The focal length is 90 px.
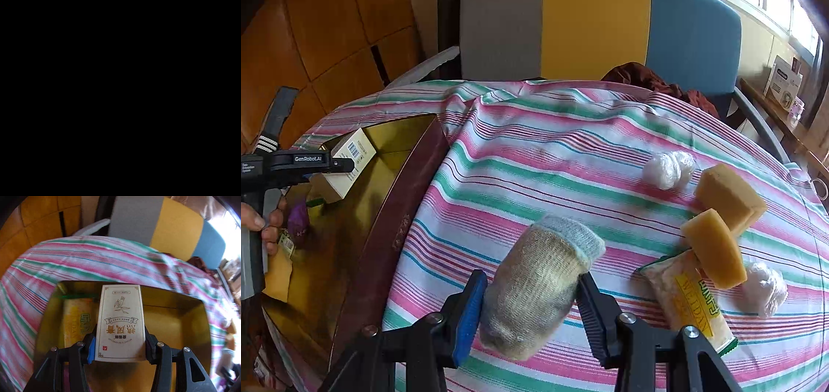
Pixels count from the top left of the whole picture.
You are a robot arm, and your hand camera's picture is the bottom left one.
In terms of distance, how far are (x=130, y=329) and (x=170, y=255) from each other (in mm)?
449

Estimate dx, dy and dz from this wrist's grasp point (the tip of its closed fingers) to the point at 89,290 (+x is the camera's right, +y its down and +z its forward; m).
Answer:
(-0.049, -0.052, 0.011)

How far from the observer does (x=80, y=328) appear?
0.120m

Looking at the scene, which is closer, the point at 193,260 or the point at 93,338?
the point at 93,338

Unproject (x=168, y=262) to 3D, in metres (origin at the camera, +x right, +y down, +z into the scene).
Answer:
(0.153, -0.120, 0.241)

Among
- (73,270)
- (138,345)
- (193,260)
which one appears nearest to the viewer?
(138,345)

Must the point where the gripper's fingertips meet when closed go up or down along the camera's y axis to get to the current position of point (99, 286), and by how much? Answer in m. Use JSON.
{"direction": "up", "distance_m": 0.057}

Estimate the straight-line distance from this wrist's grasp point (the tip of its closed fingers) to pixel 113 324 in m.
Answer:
0.038

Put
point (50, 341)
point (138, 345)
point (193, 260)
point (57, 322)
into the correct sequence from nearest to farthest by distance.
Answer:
point (138, 345) < point (50, 341) < point (57, 322) < point (193, 260)

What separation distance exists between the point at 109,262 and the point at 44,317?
0.639 ft

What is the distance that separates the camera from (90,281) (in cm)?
12.7

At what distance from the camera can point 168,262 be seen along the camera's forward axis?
23.7 cm

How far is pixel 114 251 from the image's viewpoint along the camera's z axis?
248 millimetres

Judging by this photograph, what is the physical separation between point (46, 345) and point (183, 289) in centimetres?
31.1

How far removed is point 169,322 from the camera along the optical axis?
0.527 feet

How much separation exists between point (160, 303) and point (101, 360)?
0.459 ft

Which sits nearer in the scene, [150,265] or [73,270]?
[73,270]

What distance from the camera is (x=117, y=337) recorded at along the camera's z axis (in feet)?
0.287

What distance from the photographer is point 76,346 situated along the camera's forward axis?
0.226 feet

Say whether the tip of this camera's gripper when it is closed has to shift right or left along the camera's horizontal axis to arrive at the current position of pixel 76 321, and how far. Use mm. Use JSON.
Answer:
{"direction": "left", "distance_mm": 64}

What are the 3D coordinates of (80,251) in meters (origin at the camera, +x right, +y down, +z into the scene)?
(-0.125, -0.159, 0.244)

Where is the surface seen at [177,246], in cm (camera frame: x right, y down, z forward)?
(47.9, -45.2, 54.7)

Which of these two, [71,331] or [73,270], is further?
[73,270]

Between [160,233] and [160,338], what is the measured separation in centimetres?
75.3

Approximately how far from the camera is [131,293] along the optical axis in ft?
0.380

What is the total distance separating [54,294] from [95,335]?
9.4 centimetres

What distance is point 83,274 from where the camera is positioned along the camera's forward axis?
0.200m
